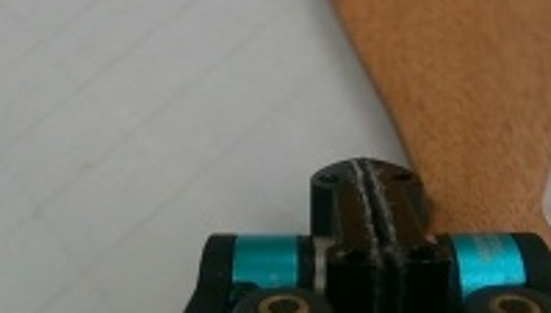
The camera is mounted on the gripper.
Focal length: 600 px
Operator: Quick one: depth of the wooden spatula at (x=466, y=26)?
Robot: 11.9 cm
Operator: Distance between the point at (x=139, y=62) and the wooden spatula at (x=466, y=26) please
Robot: 7.3 cm
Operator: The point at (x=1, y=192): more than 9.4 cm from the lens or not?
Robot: yep
